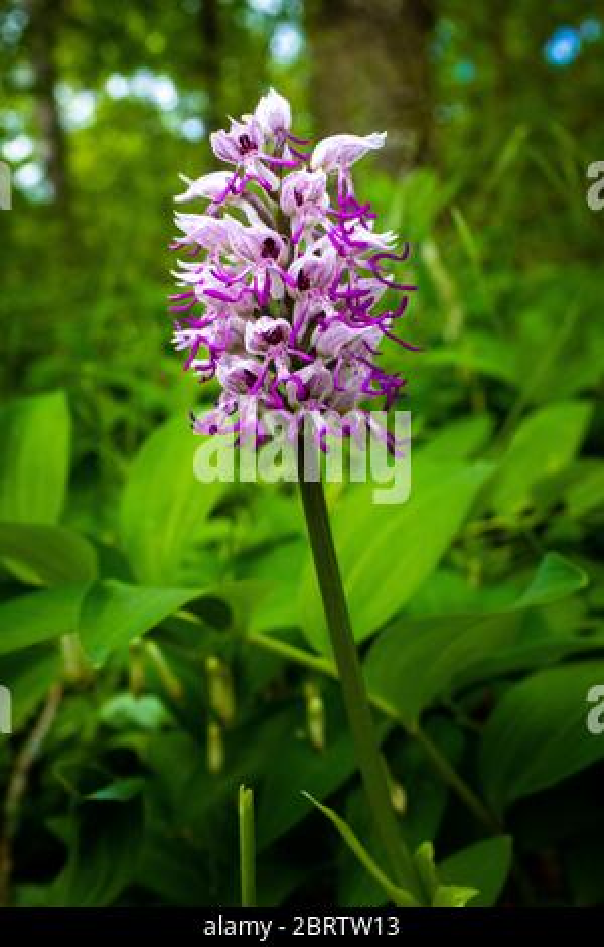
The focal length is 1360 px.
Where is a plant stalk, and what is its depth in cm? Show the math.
Pixel: (355, 682)
Edges: (303, 456), (415, 891)
Apparent size = sqrt((415 - 303)^2 + (891 - 456)^2) = 449 px
Real size: about 8.7 cm
Depth = focal length * real size / apparent size = 1360 * 8.7 / 449 = 26.4 cm
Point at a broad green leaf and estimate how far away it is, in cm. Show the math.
Pixel: (456, 643)
Edges: (371, 690), (580, 571)
Apparent size = sqrt((580 - 371)^2 + (690 - 571)^2) = 241 px
Real size: about 5.4 cm
Depth = focal length * real size / apparent size = 1360 * 5.4 / 241 = 30.5 cm
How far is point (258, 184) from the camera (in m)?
0.266
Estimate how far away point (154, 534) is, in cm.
35.6
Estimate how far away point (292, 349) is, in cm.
25.8
